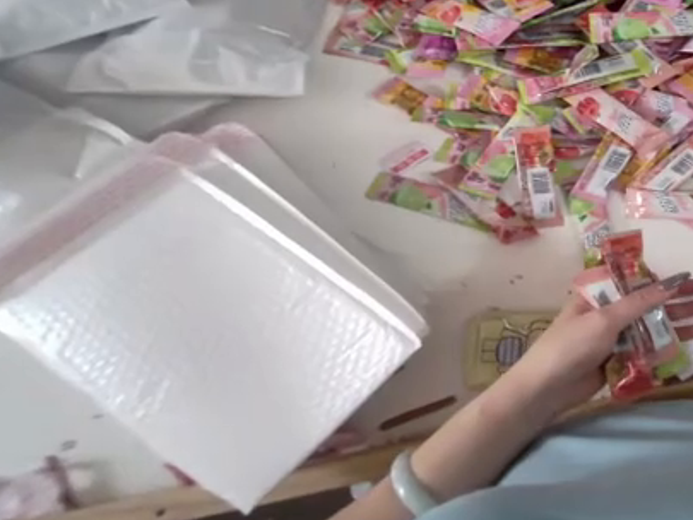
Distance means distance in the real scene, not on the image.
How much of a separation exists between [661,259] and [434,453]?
24.2 centimetres

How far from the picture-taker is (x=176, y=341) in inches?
18.42

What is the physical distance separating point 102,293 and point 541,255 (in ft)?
0.99

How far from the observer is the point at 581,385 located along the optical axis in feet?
1.12

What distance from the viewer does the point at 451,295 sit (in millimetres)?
460

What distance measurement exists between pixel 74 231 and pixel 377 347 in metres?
0.25

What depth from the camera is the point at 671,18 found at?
1.133ft

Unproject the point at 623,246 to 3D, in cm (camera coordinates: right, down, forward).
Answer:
(17.2, -0.3, 33.7)

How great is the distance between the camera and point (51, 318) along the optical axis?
50.8 cm

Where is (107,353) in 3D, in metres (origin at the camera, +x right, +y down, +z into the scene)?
(-0.137, 0.072, 0.486)

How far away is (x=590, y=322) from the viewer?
1.057ft

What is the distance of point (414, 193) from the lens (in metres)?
0.49

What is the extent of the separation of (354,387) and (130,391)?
0.477 feet

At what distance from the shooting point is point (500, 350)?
438mm

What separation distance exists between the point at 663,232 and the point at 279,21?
0.45 meters

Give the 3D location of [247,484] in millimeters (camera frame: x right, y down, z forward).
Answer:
(-45, 176, 443)

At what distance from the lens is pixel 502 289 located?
1.495 feet
